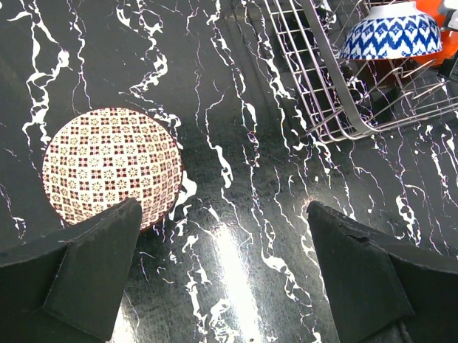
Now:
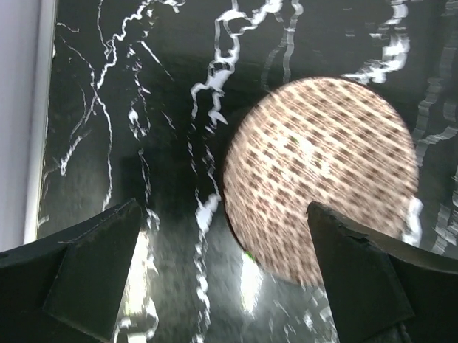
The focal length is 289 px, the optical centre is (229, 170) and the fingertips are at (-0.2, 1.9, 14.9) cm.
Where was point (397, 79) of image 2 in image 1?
[166, 79]
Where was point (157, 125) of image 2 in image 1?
[2, 158]
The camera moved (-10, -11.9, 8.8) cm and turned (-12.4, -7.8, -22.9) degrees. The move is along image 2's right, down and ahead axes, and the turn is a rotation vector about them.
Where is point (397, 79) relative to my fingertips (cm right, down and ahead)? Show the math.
Same point in image 1: (166, 79)
Lens distortion: small
With the camera's turn undone = (166, 79) rotated by (12.4, 7.8, 22.9) degrees = (258, -5)
Parallax in x = 258 - 397 = -139 px
Pixels from centre = 258 - 229 = 29 px
Depth = (focal length · move right - pixels from centre · move ahead) / parallax = (289 · (-10) - 29 · 8.8) / (-139) = (-2890 - 255.2) / (-139) = -3145.2 / (-139) = 22.6 cm
Right of the camera ≈ 13.4 cm
Down from the camera ≈ -7.3 cm
From the fingertips = (right, down, depth) - fingertips = (13.4, -7.3, 22.6) - (-0.2, 1.9, 14.9) = (13.6, -9.2, 7.7) cm
Would the fingertips close on that exact spot? no
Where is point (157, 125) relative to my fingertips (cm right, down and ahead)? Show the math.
Same point in image 1: (2, 158)
Lens distortion: small
With the camera's turn undone = (2, 158) rotated by (12.4, 7.8, 22.9) degrees = (81, 20)
Parallax in y = 20 - 125 = -105 px
Pixels from centre = 20 - 170 = -150 px
Depth = (focal length · move down - pixels from centre · move ahead) / parallax = (289 · (-11.9) - (-150) · 8.8) / (-105) = (-3439.1 - (-1320)) / (-105) = -2119.1 / (-105) = 20.2 cm
Right of the camera = (x - centre x) · depth / focal length = (157 - 229) · 20.2 / 289 = -5.0 cm
Down from the camera = (y - centre y) · depth / focal length = (125 - 170) · 20.2 / 289 = -3.1 cm
From the fingertips = (right, down, depth) - fingertips = (-5.0, -3.1, 20.2) - (-0.2, 1.9, 14.9) = (-4.8, -5.0, 5.3) cm
Would the fingertips close on that exact spot? no
